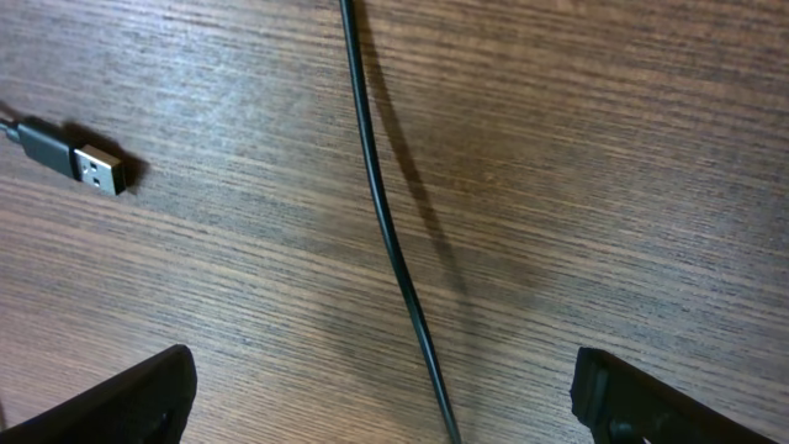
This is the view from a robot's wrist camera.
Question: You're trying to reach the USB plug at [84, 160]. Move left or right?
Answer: left

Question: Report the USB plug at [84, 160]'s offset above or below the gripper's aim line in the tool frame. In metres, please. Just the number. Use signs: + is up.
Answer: 0.039

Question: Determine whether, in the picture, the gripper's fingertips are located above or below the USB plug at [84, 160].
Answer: below

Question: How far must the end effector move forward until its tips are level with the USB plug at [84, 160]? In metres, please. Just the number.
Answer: 0.041

